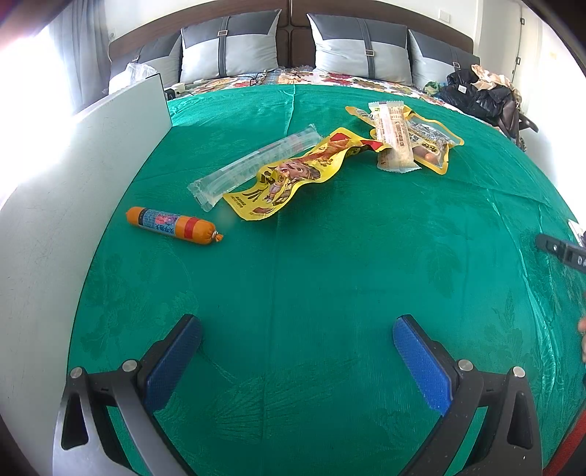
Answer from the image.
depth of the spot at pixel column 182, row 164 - 20.6 centimeters
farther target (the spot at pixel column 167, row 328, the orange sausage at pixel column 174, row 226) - The orange sausage at pixel column 174, row 226
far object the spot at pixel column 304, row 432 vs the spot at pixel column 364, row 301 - The spot at pixel column 364, row 301
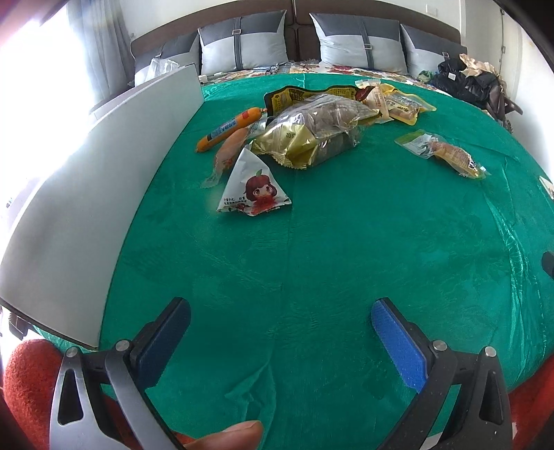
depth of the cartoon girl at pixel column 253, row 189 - 14.5 centimeters
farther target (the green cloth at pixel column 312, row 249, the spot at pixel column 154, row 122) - The spot at pixel column 154, row 122
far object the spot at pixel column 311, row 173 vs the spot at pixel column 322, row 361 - The spot at pixel column 311, row 173
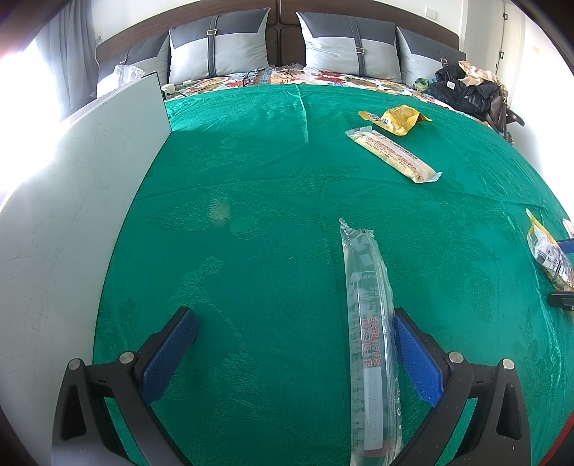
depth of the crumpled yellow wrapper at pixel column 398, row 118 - 24.1 centimeters
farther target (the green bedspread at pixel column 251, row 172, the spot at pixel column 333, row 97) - The spot at pixel column 333, row 97
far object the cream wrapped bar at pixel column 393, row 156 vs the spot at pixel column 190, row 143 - The spot at pixel column 190, row 143
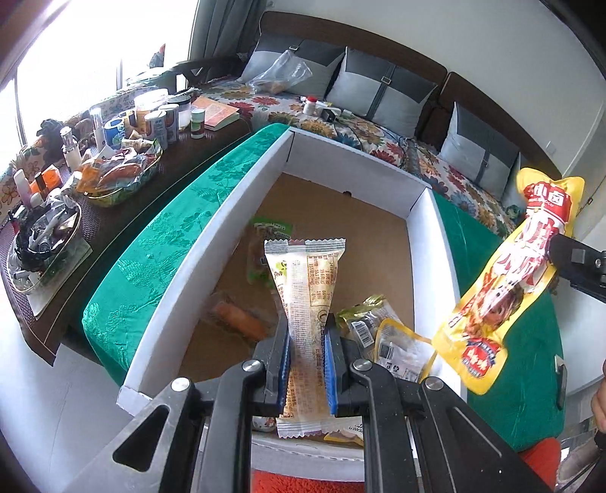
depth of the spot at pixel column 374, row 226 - 43.4 centimeters
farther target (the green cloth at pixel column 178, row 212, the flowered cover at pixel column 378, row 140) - The flowered cover
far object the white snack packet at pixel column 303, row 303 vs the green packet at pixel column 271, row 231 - The green packet
